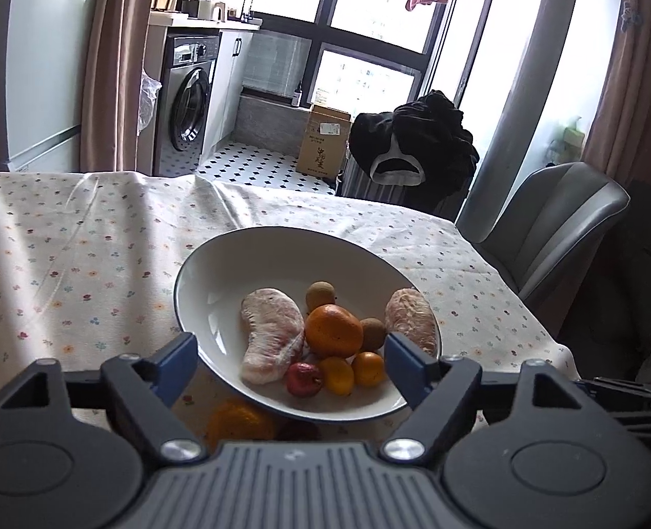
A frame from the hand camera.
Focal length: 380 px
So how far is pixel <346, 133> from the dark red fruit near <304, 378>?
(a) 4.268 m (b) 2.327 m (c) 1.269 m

(b)

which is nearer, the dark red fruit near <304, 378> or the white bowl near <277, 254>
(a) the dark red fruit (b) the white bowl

(a)

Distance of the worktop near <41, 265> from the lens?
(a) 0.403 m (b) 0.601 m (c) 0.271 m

(c)

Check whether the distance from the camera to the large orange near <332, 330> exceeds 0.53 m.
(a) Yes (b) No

(b)

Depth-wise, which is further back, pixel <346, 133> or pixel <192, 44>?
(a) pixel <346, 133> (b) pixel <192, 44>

(a)

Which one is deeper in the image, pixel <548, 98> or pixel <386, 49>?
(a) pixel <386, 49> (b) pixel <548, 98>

(a)

